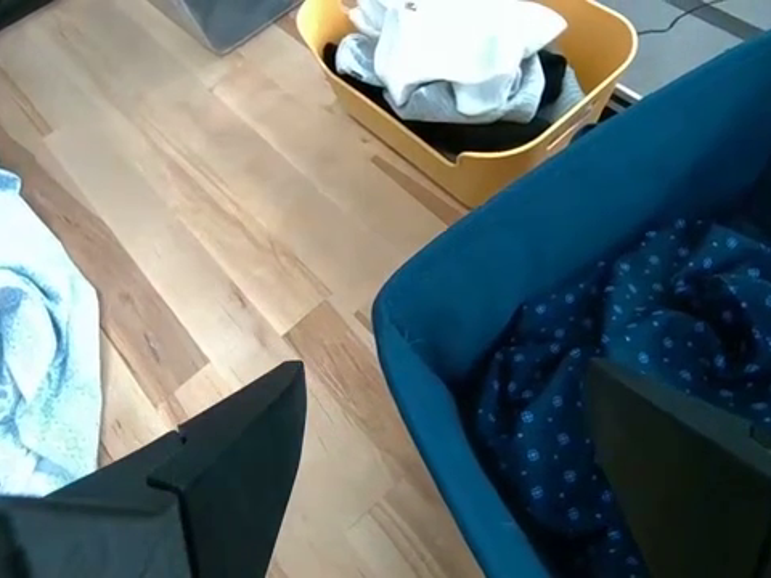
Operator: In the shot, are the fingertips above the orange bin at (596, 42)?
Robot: nope
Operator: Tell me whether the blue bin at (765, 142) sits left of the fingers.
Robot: nope
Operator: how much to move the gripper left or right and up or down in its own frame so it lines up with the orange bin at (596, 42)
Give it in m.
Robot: 0.112 to the right; 0.089 up
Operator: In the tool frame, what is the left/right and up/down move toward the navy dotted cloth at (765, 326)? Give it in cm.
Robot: 12.3 to the right; 2.4 down
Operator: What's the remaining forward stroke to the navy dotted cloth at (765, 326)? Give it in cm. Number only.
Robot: 8.0
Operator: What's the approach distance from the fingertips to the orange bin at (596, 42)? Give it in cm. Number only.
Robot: 27.7
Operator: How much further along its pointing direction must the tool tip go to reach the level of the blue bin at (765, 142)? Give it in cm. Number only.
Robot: 20.4
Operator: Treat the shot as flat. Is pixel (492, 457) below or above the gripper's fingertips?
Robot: below
